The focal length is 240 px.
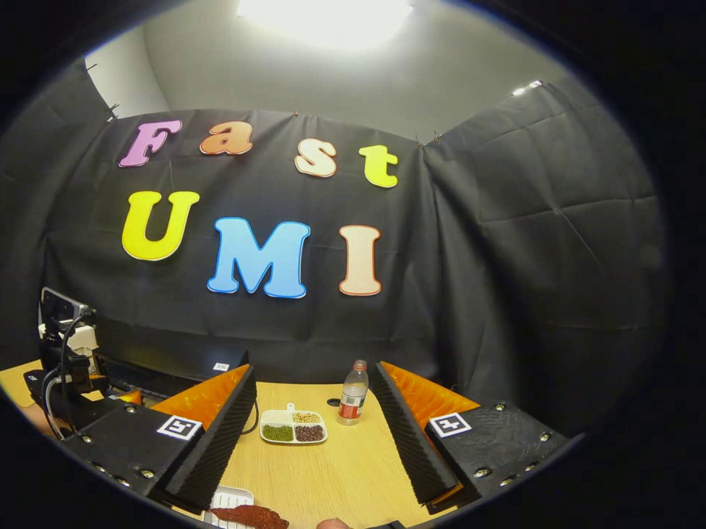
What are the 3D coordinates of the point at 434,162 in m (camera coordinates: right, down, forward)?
(0.512, -0.682, 1.227)

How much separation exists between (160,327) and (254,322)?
374mm

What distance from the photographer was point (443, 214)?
110.2cm

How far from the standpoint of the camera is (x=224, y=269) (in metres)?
0.75

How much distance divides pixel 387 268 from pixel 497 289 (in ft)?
1.54

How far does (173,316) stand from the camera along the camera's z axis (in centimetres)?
64.5

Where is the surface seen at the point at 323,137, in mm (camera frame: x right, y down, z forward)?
(-124, -747, 1048)

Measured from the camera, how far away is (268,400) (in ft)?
1.75

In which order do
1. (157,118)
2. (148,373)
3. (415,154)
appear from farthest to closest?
(415,154) → (157,118) → (148,373)

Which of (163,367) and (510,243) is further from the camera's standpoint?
(510,243)

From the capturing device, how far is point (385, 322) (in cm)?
92.6

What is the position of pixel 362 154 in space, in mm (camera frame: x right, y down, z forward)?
(73, -645, 1109)

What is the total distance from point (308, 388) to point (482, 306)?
716 millimetres

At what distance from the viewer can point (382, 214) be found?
1048 millimetres

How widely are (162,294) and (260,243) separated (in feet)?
1.43

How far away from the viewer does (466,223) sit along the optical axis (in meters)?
0.98

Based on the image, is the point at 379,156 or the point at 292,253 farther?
the point at 379,156

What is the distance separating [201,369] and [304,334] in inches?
18.78

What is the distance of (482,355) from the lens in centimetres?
72.7

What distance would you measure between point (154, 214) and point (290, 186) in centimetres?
58.5

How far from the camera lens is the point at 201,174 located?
76.7cm

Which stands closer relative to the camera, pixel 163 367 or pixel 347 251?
pixel 163 367

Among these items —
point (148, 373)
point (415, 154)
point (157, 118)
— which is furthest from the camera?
point (415, 154)
